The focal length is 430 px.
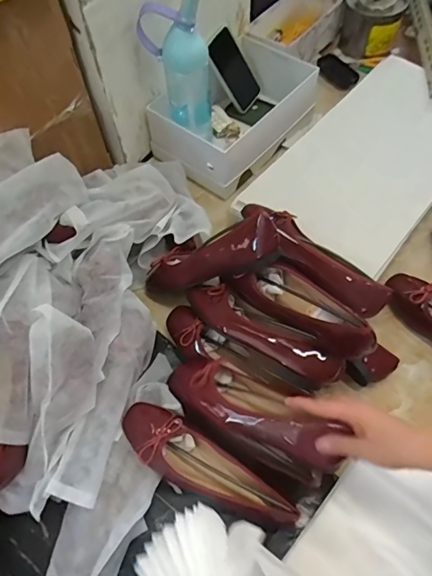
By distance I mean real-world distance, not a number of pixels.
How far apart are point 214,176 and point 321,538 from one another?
613 mm

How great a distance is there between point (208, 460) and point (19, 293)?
0.333 meters

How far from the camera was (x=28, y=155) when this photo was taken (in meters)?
0.666

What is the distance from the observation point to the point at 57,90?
685 mm

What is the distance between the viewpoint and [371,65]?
1038 millimetres

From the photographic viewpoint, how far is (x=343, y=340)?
542mm

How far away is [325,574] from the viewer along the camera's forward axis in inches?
21.05

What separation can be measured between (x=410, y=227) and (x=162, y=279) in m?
0.436

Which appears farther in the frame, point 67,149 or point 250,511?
point 67,149

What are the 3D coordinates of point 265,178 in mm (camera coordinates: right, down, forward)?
(87, -191, 749)

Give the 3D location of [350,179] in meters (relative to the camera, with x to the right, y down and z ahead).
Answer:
(0.233, -0.188, 0.747)

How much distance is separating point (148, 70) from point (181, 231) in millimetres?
280

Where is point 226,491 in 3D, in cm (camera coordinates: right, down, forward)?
(1.3, 27.1, 57.1)

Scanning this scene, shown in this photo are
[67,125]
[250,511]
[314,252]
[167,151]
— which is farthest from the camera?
[167,151]

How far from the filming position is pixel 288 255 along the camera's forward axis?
0.655m

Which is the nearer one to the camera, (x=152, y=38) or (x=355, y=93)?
(x=152, y=38)

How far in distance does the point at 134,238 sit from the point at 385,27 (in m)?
0.742

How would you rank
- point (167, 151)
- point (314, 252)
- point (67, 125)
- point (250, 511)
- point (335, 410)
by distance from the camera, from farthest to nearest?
point (167, 151)
point (67, 125)
point (314, 252)
point (250, 511)
point (335, 410)

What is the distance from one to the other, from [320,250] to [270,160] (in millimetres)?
302

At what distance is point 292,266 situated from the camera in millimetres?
655

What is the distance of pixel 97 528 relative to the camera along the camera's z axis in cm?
53.5

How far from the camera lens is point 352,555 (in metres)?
0.546

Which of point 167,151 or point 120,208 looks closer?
point 120,208
